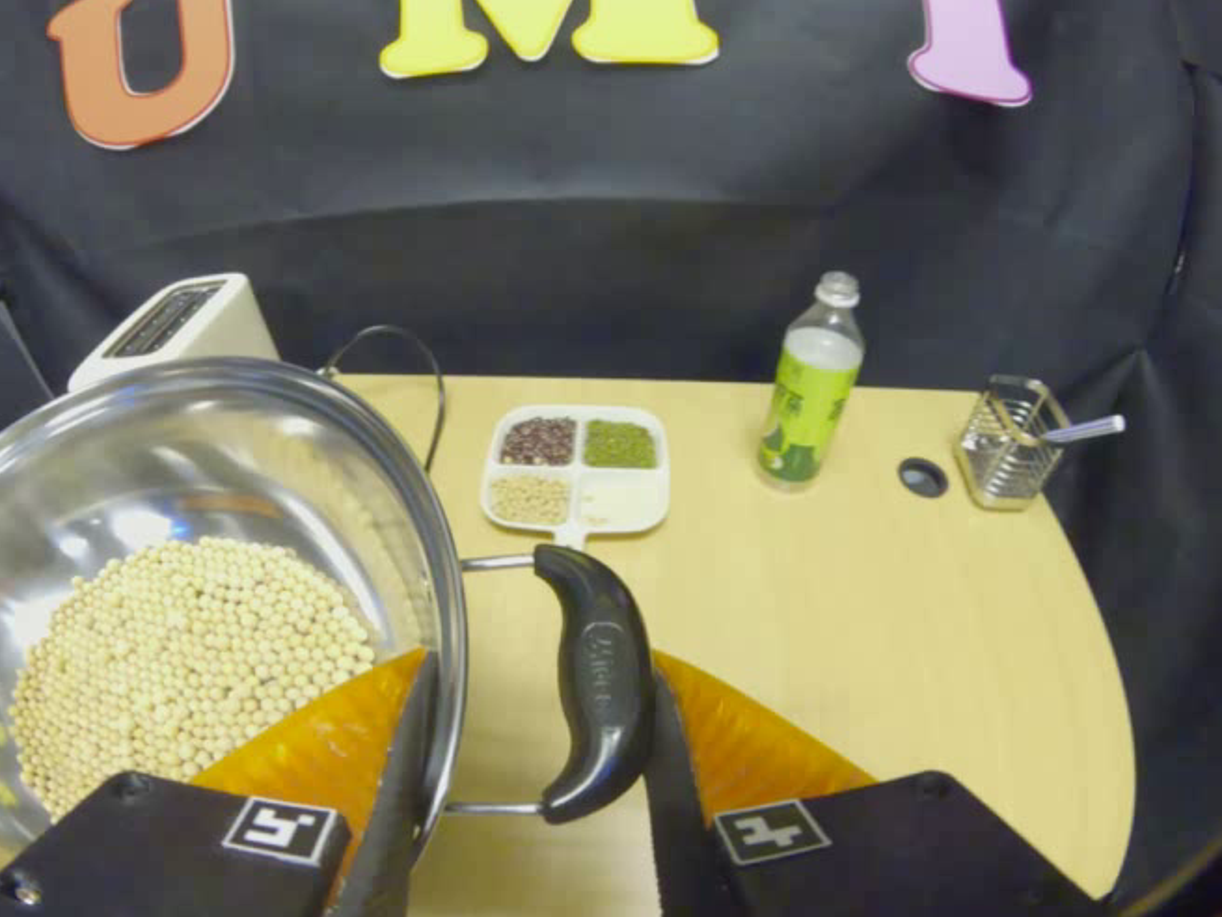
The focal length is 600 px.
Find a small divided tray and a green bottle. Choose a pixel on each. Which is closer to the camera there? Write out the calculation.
Small divided tray: at (617, 500), depth ≈ 49.0 cm
Green bottle: at (824, 336), depth ≈ 40.2 cm
Compare the depths: 40.2 < 49.0
Closer to the camera: green bottle
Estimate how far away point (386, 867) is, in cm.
6.4
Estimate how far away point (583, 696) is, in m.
0.115
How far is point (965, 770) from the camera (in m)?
0.263
